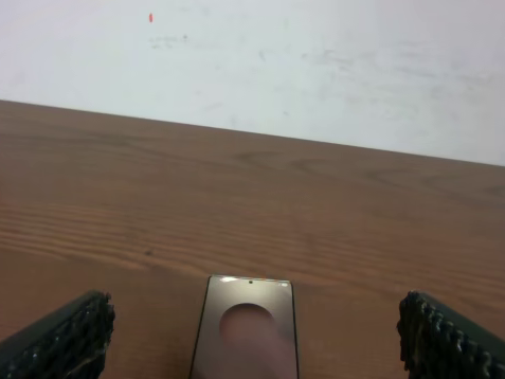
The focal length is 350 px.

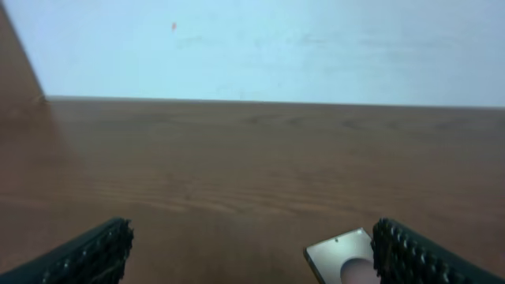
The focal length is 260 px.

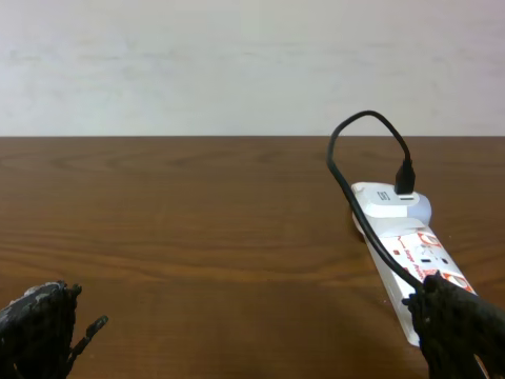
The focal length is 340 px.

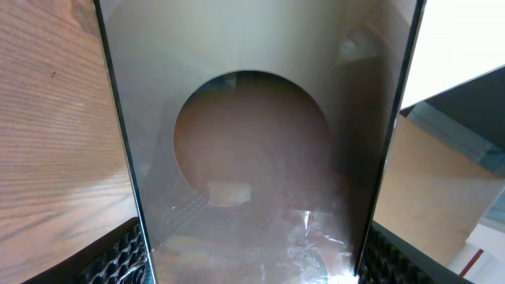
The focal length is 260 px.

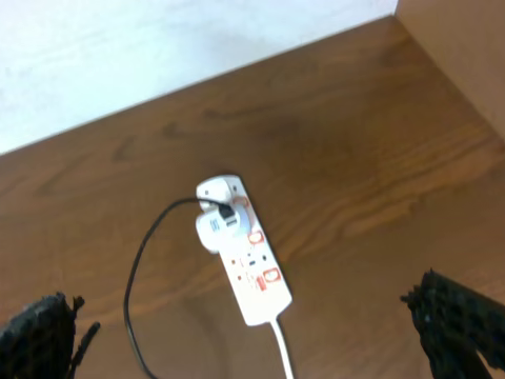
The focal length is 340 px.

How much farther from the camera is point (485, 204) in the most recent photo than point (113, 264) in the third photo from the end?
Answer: 15.5 centimeters
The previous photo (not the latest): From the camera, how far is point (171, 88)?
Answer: About 7.1 centimeters
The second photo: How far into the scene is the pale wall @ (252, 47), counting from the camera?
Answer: About 55.1 centimeters
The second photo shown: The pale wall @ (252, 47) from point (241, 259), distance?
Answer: About 43.4 centimeters
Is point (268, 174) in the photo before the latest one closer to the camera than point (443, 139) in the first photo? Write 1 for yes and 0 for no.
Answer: 1
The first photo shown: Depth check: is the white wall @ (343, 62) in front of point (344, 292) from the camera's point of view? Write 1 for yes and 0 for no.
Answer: 0
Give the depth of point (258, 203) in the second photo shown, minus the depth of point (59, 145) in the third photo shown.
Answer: -26.5 centimeters
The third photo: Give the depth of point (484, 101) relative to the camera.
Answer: About 59.5 centimeters
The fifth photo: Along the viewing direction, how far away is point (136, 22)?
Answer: About 47.4 centimeters
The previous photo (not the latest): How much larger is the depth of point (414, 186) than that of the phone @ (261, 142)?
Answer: About 78.3 centimeters
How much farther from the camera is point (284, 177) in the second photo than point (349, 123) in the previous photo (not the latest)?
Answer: 30.5 centimeters
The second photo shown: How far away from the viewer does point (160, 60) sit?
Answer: About 57.1 centimeters
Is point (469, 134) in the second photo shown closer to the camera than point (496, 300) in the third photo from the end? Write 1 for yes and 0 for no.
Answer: 0
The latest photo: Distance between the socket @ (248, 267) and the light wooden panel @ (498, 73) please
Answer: About 45.2 centimeters
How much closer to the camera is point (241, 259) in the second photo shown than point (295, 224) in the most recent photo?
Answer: 23.9 centimeters
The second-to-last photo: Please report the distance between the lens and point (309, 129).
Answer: About 7.4 centimeters
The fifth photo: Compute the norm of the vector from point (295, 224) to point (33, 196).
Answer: About 42.7 centimeters
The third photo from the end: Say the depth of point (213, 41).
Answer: About 54.1 centimeters
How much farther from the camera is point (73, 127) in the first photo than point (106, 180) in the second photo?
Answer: 18.5 centimeters
